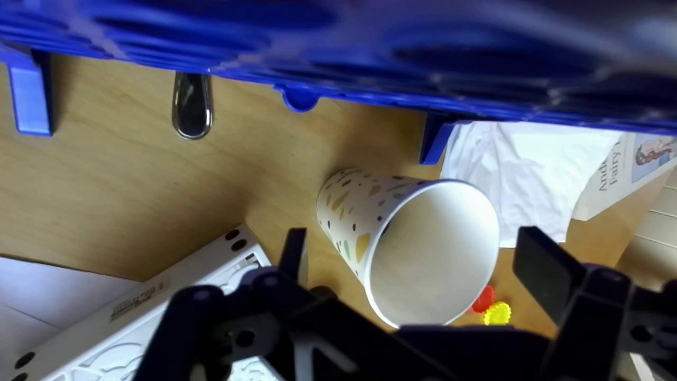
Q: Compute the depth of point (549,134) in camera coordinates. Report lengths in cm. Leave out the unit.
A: 35.6
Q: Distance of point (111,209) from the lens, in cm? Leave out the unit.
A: 24.2
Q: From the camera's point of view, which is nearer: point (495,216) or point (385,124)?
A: point (495,216)
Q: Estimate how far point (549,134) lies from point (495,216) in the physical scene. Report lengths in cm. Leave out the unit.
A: 18.3
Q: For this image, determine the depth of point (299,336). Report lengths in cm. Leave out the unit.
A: 9.3
